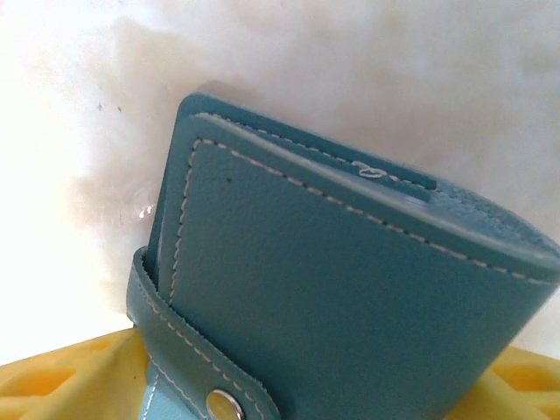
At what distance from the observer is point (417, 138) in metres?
0.07

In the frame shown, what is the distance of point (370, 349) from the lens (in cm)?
6.4

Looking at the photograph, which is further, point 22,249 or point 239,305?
point 22,249

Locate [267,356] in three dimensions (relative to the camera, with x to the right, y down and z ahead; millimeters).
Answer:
(-3, 29, 71)

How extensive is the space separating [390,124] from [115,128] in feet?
0.21

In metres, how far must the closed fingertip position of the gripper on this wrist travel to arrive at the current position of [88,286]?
0.06

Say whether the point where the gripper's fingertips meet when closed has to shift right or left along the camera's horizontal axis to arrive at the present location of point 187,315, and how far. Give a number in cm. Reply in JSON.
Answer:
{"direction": "left", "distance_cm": 2.1}

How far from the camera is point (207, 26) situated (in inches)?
2.75

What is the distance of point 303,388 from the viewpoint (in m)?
0.07

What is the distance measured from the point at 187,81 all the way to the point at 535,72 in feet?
0.23

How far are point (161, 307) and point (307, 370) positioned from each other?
0.03 metres

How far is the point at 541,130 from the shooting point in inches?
2.76

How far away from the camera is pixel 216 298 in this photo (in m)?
0.07

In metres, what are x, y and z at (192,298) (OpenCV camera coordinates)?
(-0.018, 0.018, 0.072)

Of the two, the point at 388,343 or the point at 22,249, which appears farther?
the point at 22,249

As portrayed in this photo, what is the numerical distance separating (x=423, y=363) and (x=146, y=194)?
2.84 inches

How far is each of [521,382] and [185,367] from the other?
0.07 m

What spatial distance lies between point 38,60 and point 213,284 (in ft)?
0.21

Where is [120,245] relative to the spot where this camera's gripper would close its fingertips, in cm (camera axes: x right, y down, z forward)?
(-4.4, -2.7, 0.1)

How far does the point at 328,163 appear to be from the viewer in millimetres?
68

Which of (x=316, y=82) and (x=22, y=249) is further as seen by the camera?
(x=22, y=249)

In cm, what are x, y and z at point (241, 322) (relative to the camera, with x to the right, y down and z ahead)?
(-0.8, 2.2, 7.0)

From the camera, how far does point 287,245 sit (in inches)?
2.43

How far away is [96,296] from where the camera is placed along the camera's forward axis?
0.10 meters
